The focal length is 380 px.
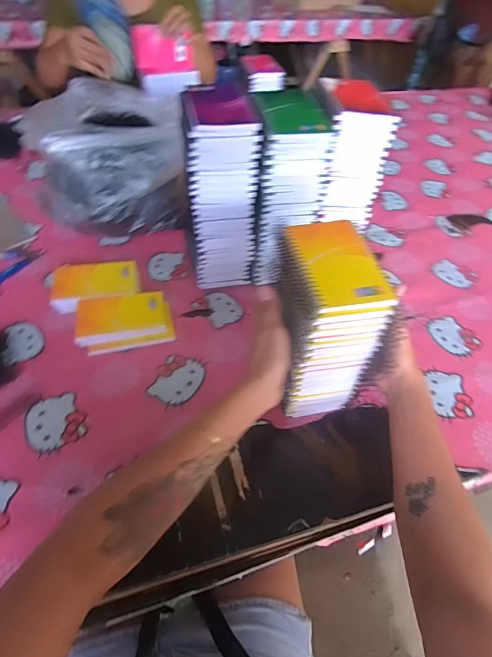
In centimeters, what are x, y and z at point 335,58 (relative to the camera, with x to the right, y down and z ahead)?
(54.7, -164.1, 229.9)

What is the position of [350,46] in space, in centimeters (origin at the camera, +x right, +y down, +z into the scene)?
(62.3, -168.4, 225.5)

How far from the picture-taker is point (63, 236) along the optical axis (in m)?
0.745

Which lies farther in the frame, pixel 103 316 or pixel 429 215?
pixel 429 215

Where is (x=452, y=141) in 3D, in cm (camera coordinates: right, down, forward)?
(63.0, -56.8, 114.8)

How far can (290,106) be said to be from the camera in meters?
0.514

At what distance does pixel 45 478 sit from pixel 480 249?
35.24 inches

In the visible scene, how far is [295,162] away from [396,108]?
102.1 centimetres

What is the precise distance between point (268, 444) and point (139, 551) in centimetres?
22.5

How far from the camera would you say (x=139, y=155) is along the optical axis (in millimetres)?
638

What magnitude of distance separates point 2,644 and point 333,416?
1.378ft

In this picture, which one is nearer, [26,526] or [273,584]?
[26,526]

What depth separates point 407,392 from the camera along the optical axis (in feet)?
1.451

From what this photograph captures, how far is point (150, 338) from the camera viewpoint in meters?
0.600

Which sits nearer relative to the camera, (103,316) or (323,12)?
(103,316)

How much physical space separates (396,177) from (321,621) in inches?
50.66

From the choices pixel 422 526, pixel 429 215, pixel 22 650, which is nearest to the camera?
pixel 22 650

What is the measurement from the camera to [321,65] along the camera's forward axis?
2318 mm

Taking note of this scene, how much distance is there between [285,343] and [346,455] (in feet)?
0.691

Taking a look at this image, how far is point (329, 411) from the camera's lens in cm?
54.5

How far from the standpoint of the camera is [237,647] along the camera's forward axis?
463 millimetres

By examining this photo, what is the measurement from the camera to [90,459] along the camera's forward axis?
0.482 m

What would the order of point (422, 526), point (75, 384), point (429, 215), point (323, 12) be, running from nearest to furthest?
point (422, 526), point (75, 384), point (429, 215), point (323, 12)
